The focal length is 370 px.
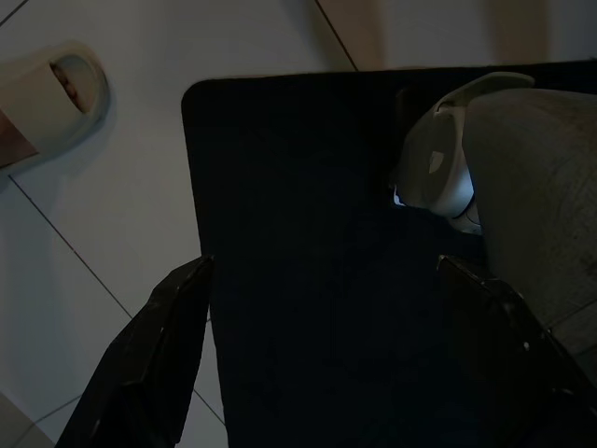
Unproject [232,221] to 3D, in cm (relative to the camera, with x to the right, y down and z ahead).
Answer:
(-10.3, -0.5, 57.6)

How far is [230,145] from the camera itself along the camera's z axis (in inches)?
21.25

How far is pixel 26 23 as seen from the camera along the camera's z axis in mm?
472

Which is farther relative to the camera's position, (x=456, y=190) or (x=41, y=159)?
(x=41, y=159)

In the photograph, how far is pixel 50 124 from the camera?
1.547 feet

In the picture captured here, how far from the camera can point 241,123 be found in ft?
1.74

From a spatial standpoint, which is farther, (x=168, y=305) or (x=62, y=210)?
(x=62, y=210)

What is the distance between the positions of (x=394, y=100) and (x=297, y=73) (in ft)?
0.48

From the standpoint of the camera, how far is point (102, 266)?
1.908 ft

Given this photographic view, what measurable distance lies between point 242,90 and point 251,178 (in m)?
0.13

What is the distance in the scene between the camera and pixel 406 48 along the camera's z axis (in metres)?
0.52

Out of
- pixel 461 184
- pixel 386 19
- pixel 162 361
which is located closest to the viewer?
pixel 162 361

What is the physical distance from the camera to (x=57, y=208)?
0.55 metres

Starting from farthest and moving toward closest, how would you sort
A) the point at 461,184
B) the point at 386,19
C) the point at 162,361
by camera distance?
the point at 386,19 → the point at 461,184 → the point at 162,361

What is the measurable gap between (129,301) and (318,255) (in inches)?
12.49

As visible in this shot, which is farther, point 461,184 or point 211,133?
point 211,133

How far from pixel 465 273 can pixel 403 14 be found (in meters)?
0.52

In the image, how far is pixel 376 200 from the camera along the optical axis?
57.6 cm

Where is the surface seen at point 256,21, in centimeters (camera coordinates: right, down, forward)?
(-5.6, -27.3, 49.3)

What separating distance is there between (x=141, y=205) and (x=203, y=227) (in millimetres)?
97

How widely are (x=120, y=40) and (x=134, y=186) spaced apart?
0.644 ft

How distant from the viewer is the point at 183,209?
0.56 m

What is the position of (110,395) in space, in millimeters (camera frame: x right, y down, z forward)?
(-32, 29, 63)
